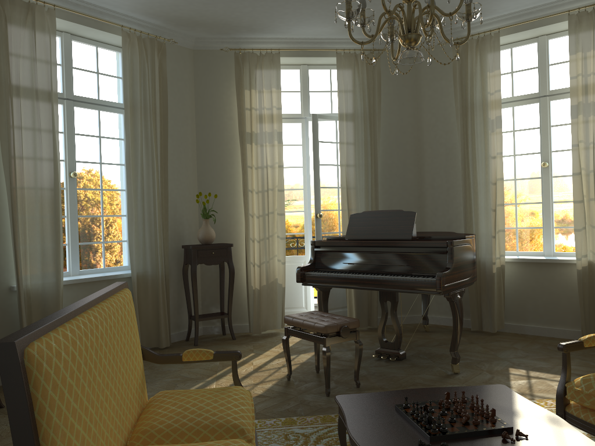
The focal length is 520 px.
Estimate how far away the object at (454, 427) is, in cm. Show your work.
Endpoints: (406, 421), (513, 427)
Physical size ≈ 45.8 cm
Size in pixels = √((513 - 406)² + (427 - 421)²) = 107 px
Depth = focal length × physical size / size in pixels = 520 × 45.8 / 107 = 222.6 cm
